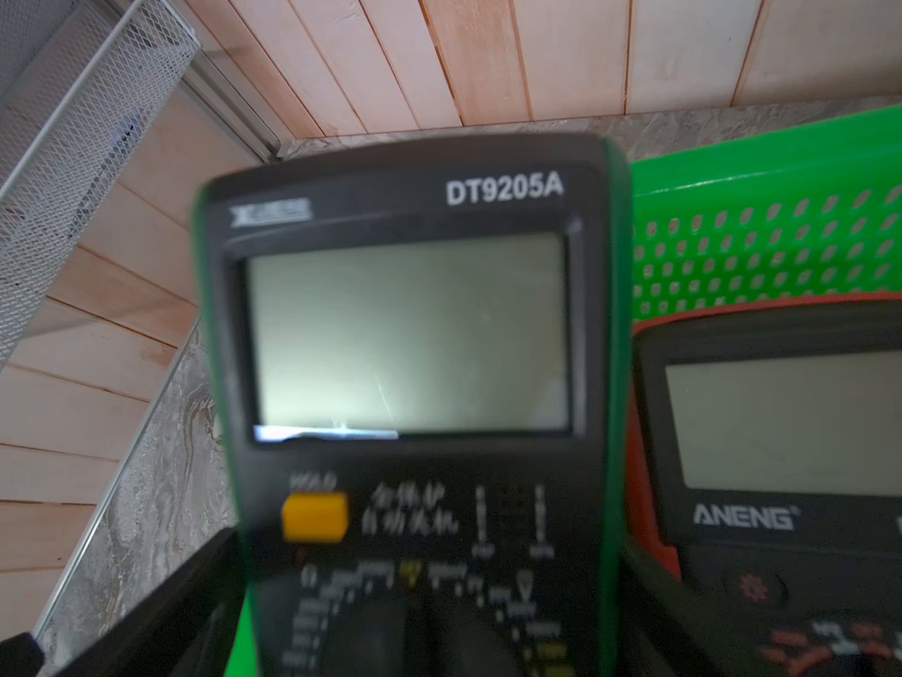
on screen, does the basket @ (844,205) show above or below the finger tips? Above
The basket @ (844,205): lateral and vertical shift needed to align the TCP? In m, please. Right 0.148 m, up 0.066 m
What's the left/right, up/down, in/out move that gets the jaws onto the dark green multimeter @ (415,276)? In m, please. Left 0.002 m, up 0.066 m, forward 0.002 m
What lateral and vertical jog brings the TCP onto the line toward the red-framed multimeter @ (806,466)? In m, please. Right 0.098 m, up 0.016 m
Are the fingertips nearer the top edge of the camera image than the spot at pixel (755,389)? No
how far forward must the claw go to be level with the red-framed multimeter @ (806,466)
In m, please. 0.011 m
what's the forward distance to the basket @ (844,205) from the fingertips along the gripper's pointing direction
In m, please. 0.077 m
